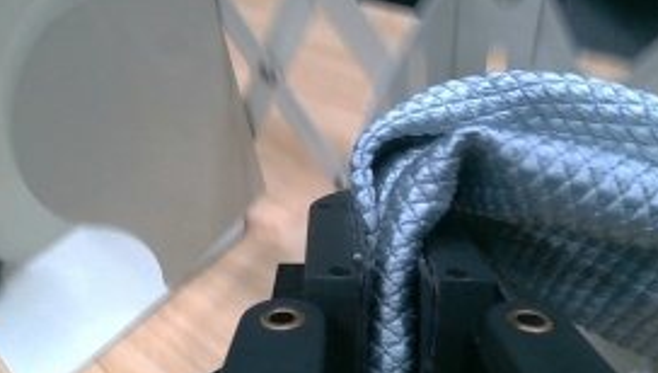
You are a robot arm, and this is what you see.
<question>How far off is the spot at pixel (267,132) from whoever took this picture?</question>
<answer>~13.9 inches</answer>
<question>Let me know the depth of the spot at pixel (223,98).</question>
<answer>~9.1 inches</answer>
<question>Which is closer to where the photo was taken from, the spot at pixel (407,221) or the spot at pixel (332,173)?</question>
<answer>the spot at pixel (407,221)</answer>
